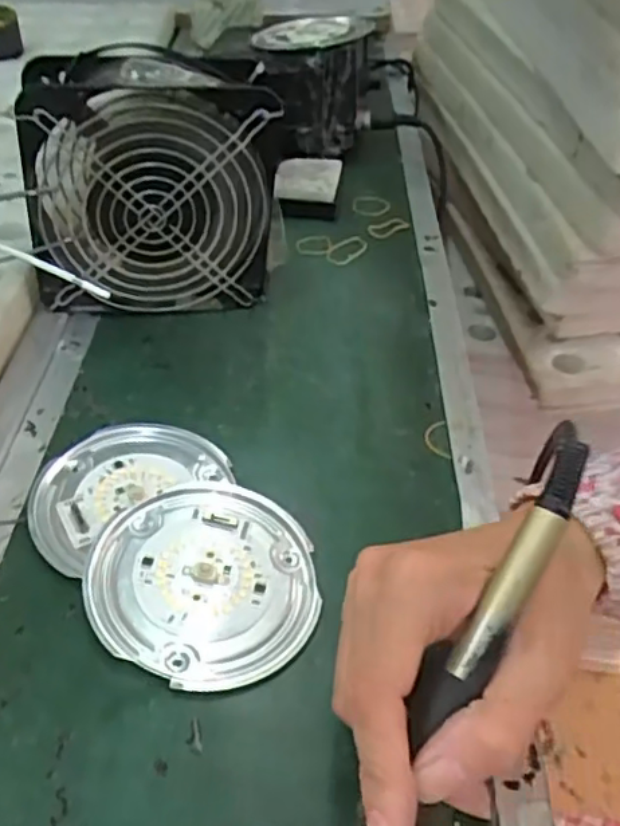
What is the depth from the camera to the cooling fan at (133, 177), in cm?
47.0
